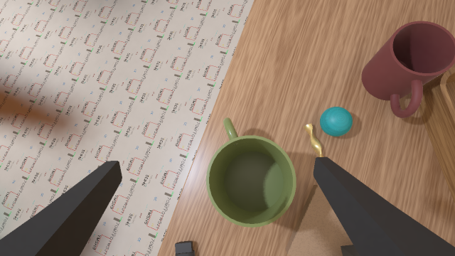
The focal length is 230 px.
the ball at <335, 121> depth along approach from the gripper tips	6 in
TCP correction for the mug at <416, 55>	right by 10 in; up by 1 in
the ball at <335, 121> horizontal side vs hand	right
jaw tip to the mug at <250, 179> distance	8 in
